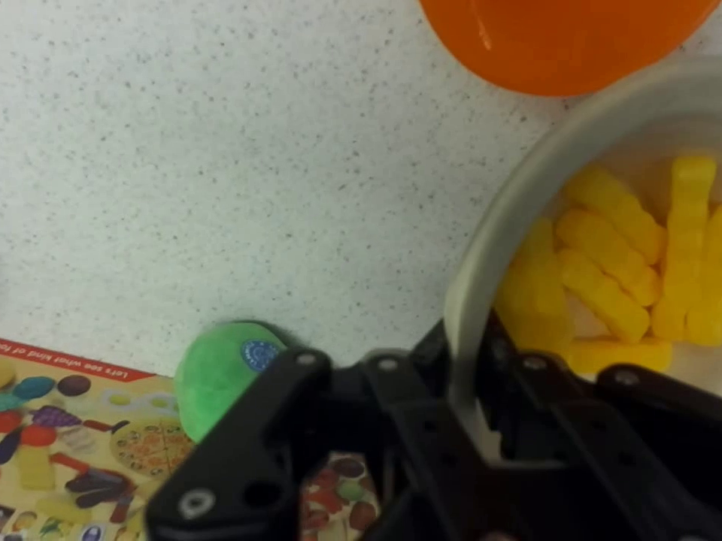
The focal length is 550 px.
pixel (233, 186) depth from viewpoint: 10.0 in
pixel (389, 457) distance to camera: 4.3 in
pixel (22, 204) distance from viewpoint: 10.4 in
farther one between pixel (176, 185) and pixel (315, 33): pixel (176, 185)
